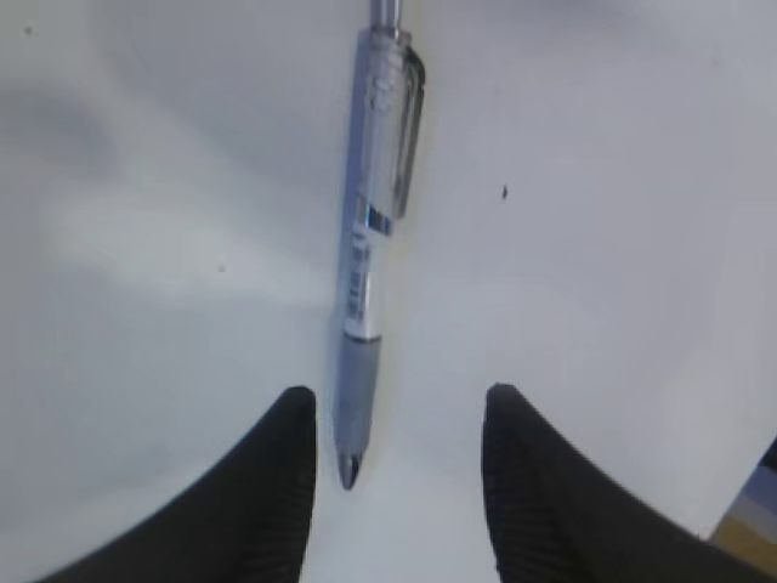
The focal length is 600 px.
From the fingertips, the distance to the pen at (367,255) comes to 6.1 centimeters.
